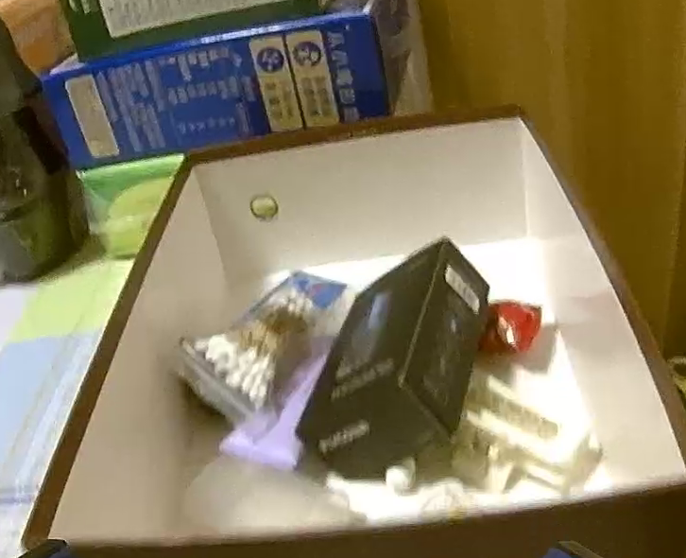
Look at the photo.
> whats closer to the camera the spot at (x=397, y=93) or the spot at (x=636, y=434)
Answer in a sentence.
The spot at (x=636, y=434) is in front.
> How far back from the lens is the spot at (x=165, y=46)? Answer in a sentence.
Its depth is about 52.0 centimeters.
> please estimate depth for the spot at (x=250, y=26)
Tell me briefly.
50.8 centimeters from the camera.
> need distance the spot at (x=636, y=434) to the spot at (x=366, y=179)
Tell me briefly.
About 29.2 centimeters, straight-line.
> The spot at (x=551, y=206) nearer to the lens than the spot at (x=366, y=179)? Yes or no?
yes
